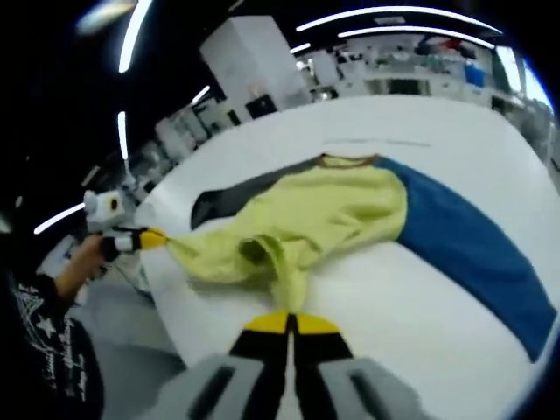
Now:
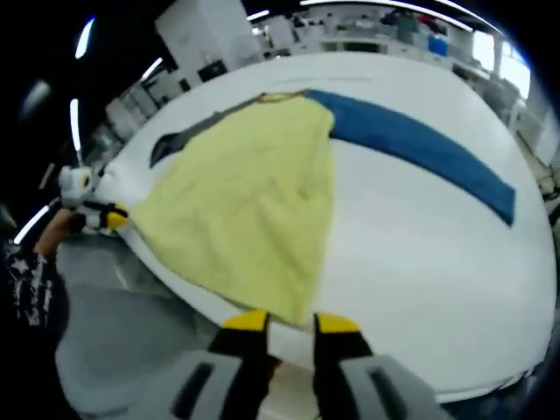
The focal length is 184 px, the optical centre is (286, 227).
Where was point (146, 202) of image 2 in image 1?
[184, 274]
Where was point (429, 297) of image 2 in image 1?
out of view
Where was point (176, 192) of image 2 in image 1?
[216, 283]
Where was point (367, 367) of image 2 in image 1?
on the gripper
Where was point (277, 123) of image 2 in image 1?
[340, 219]
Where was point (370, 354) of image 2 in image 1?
on the gripper
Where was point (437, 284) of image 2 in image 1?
out of view
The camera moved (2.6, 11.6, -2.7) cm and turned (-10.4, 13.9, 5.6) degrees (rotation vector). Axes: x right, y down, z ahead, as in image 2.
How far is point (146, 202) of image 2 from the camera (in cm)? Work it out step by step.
Same point in image 1: (184, 274)
Lens distortion: too large to triangulate
Depth ≈ 30.1 cm
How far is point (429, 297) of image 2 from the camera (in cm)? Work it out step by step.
Same point in image 1: out of view, so can't triangulate
Depth ≈ 11.0 cm
